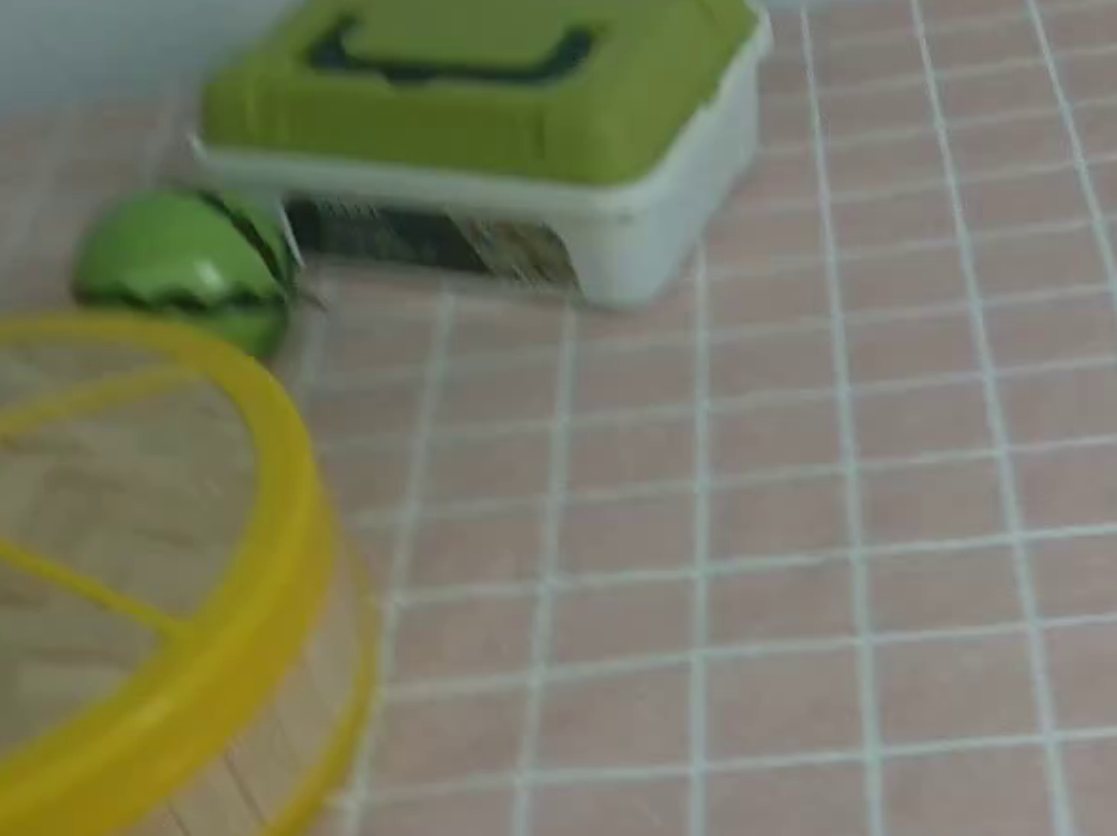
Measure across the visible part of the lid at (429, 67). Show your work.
Real size ≈ 18.3 cm
Edge pixels: (229, 61), (722, 76)
Size in the image = √((722 − 229)² + (76 − 61)²) = 493 px
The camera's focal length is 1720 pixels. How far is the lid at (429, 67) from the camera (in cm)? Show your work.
Distance = focal length × real size ÷ size in the image = 1720 × 18.3 ÷ 493 = 63.8 cm
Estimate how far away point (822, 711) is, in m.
0.487
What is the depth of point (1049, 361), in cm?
57.5
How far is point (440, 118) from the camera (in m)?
0.598
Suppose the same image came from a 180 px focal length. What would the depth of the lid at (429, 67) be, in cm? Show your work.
Distance = focal length × real size ÷ size in the image = 180 × 18.3 ÷ 493 = 6.7 cm
